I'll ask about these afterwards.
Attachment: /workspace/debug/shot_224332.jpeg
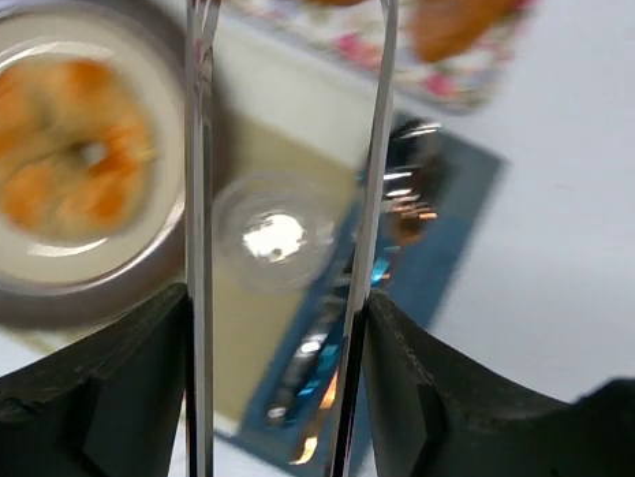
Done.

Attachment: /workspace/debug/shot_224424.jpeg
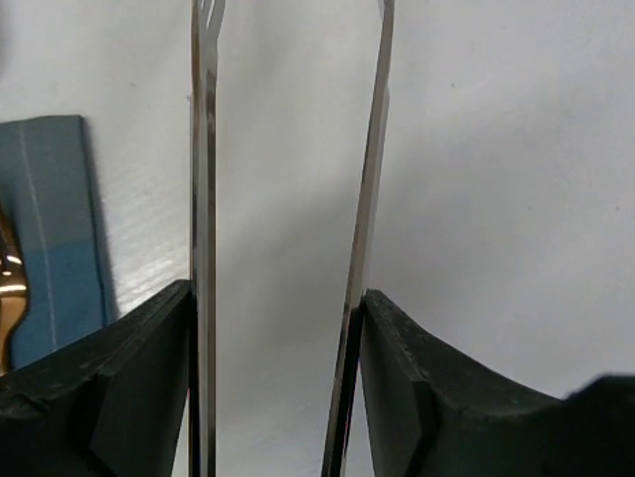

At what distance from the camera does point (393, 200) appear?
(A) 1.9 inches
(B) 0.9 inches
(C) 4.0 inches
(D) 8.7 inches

D

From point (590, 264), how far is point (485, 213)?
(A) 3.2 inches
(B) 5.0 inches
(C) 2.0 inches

C

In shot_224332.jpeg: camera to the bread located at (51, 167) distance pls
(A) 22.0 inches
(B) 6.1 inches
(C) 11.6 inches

C

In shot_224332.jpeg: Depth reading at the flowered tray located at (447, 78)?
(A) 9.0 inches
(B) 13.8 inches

B

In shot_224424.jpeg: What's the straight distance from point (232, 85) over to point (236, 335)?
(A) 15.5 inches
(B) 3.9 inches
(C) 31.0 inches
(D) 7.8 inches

B

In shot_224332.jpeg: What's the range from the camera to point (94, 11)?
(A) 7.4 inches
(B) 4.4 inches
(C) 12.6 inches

C

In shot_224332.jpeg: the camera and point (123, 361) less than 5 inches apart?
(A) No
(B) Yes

B

